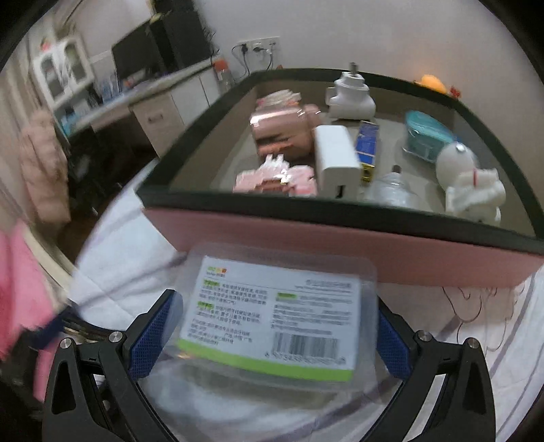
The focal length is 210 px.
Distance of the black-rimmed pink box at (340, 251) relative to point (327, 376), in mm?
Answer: about 54 millimetres
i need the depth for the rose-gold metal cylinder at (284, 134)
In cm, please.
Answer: about 14.8 centimetres
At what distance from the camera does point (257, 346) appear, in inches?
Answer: about 2.9 inches
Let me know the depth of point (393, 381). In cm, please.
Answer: about 7.5 centimetres
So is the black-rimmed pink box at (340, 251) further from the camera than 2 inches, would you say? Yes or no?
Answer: yes
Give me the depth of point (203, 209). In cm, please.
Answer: about 9.4 centimetres
